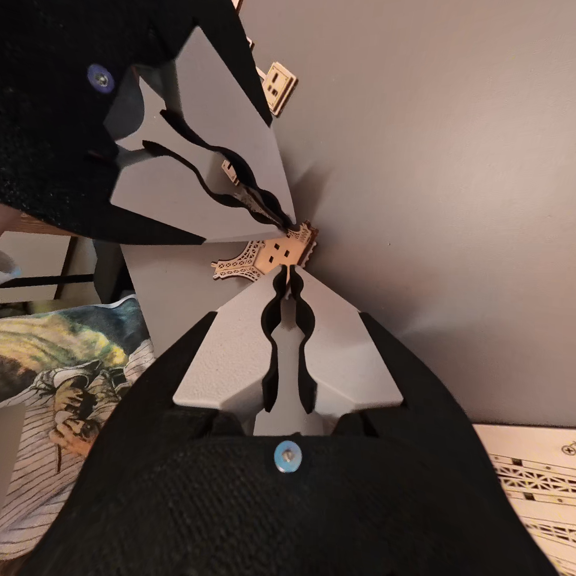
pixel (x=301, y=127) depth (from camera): 0.163 m
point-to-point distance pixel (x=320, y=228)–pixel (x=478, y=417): 0.130 m
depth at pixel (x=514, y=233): 0.104 m
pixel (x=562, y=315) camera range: 0.097 m
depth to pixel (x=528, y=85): 0.098 m
